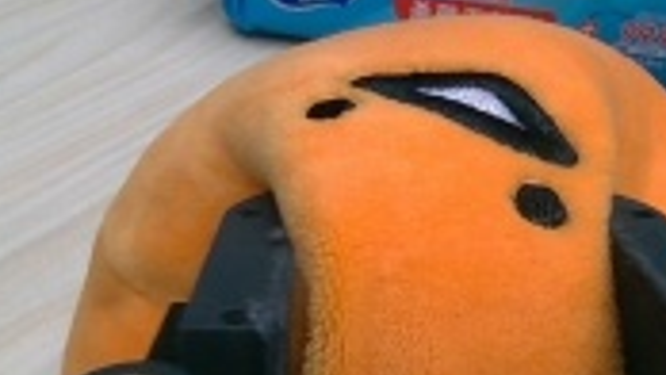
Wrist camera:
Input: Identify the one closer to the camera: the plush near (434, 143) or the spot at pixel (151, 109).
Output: The plush near (434, 143) is closer.
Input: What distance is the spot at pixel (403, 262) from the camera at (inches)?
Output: Roughly 3.3 in.
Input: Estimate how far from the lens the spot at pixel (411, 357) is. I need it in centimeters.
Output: About 8.0 cm.
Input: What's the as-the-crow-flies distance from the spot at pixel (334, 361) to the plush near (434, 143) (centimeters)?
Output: The distance is about 3.0 cm.
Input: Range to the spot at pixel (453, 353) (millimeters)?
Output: It's 81 mm away.
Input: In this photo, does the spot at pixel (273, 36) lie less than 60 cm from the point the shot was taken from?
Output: yep
